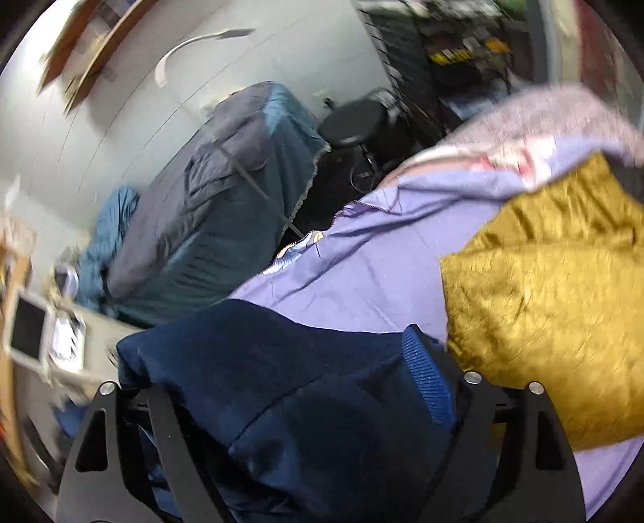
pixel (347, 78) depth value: 102.6 centimetres.
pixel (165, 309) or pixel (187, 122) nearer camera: Pixel (187, 122).
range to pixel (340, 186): 134.8 centimetres.
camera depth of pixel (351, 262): 35.9 centimetres.
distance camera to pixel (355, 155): 139.4 centimetres.
